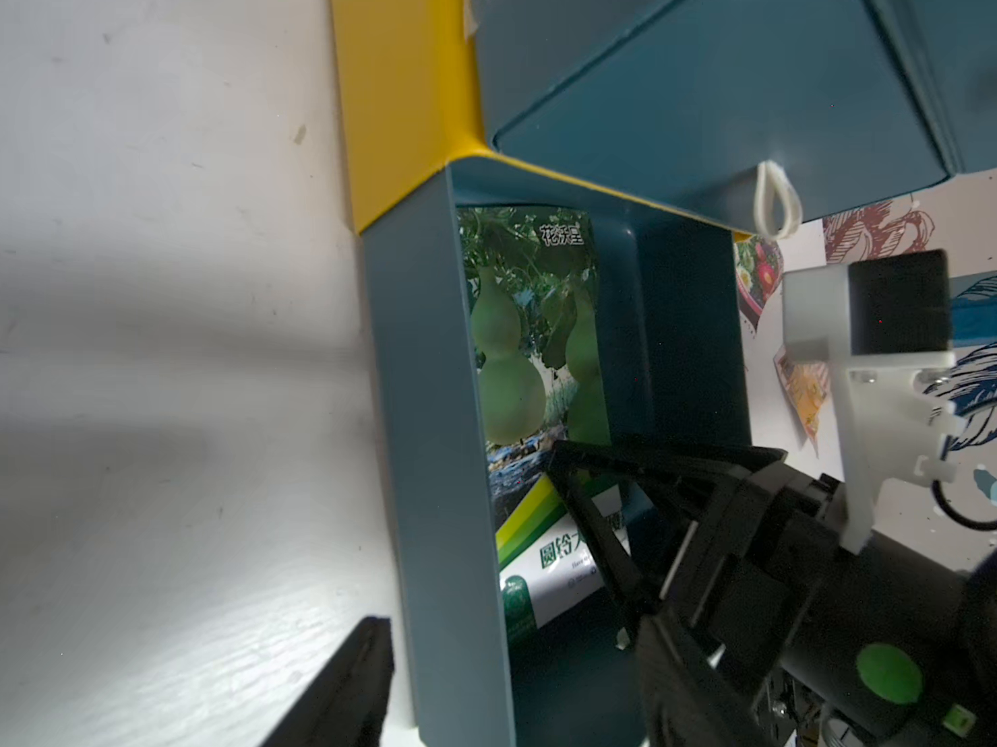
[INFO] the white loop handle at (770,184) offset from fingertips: Right: 8 cm, up: 7 cm, forward: 9 cm.
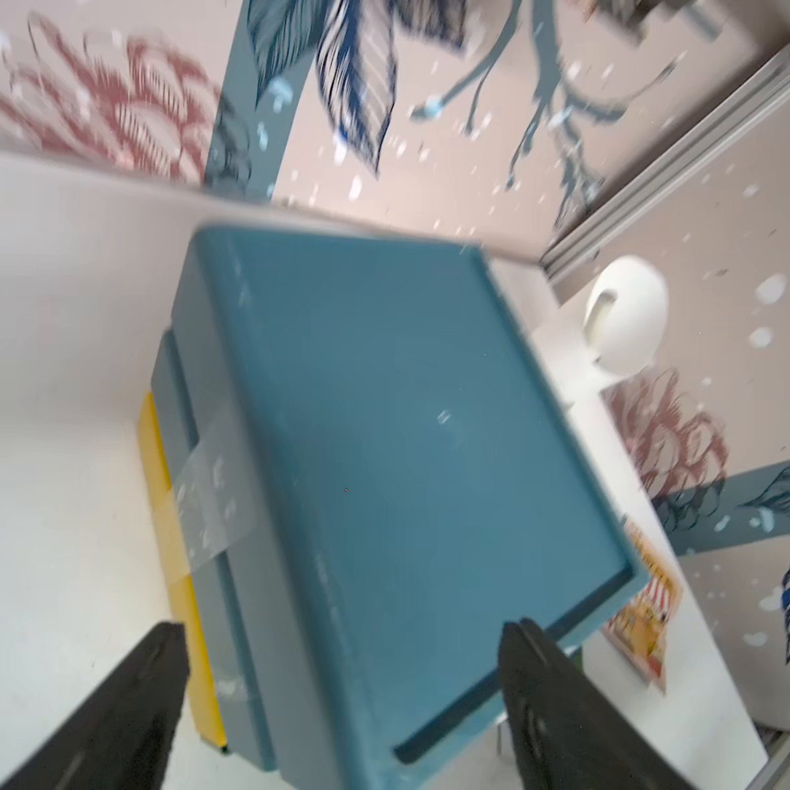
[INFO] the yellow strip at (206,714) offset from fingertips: Left: 8 cm, down: 19 cm, forward: 9 cm.
